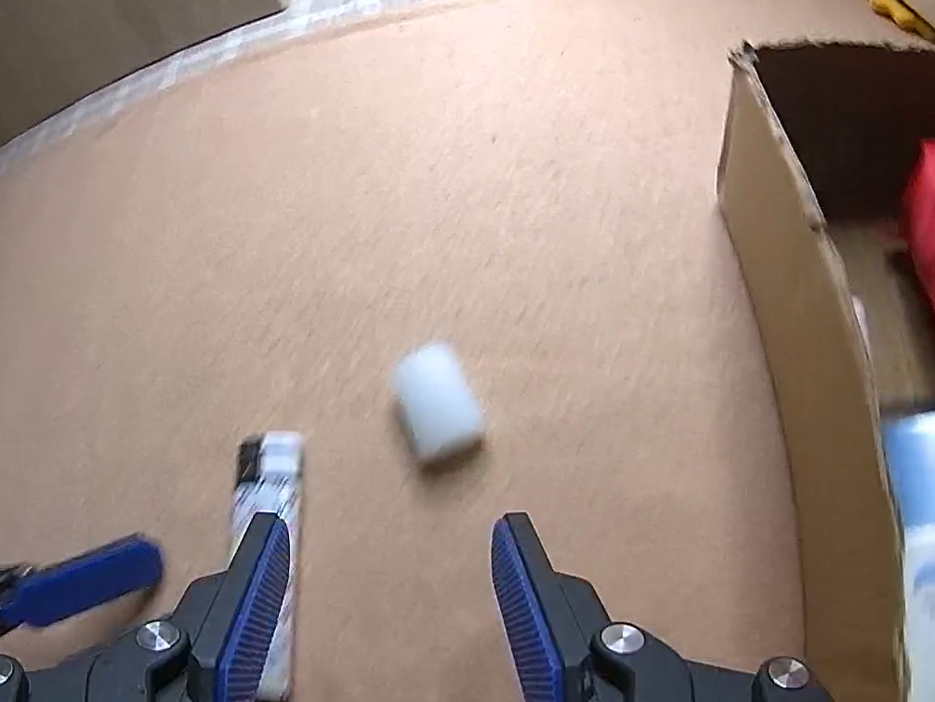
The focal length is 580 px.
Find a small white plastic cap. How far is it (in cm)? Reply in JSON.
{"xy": [439, 408], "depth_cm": 16.5}
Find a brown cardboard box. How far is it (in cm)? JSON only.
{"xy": [826, 127], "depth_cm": 12.9}
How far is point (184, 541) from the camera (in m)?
0.19
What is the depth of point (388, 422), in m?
0.18
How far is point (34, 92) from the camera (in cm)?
37.2
